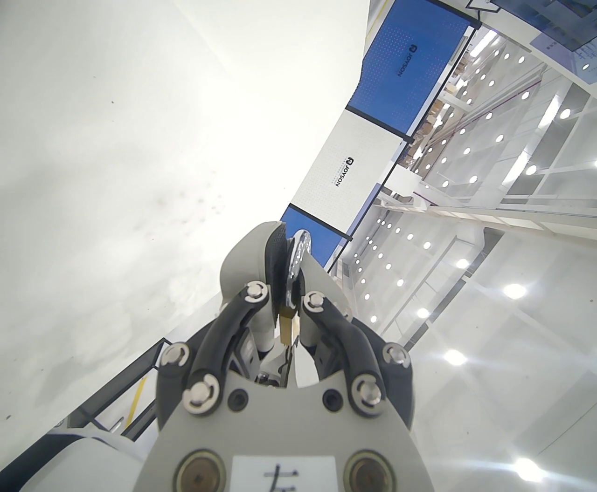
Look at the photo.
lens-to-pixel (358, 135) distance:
8.9 feet.
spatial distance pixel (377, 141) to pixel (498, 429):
26.3 feet.
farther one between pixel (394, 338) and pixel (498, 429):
Pixel (394, 338).
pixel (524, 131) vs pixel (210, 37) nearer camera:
Pixel (210, 37).
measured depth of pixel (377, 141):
8.8 feet.
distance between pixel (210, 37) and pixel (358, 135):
9.9 feet.
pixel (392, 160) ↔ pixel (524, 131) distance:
27.3 feet.
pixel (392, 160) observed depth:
8.8 feet.
